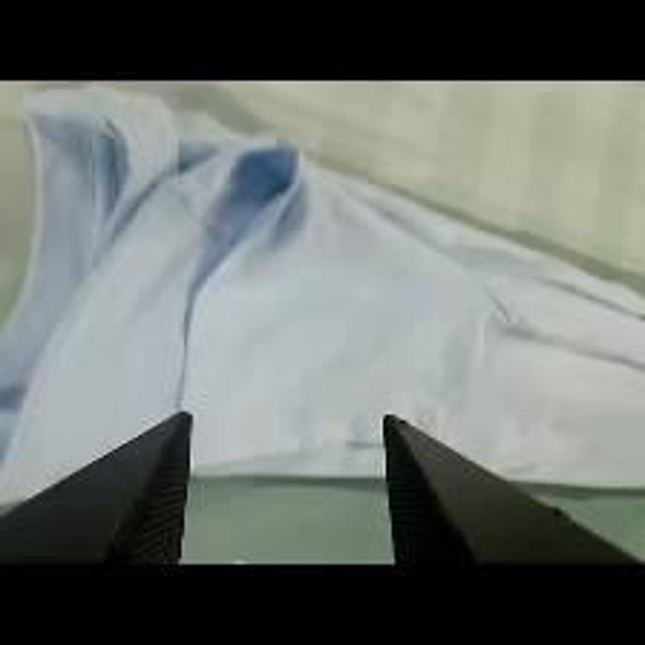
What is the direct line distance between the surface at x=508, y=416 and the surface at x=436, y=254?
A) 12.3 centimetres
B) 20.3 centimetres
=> A
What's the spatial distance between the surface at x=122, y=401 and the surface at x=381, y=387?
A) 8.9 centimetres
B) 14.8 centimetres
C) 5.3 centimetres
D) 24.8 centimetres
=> B
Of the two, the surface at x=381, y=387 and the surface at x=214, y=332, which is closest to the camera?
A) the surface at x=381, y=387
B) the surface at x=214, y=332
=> B
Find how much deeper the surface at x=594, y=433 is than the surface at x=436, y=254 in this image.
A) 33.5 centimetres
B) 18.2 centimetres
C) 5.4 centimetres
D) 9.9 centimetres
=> D
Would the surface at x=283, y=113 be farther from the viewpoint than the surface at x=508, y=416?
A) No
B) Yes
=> A
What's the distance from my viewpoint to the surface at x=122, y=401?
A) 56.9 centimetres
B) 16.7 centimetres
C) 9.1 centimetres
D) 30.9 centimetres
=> D
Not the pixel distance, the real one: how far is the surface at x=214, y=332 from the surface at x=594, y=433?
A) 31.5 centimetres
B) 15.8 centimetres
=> A
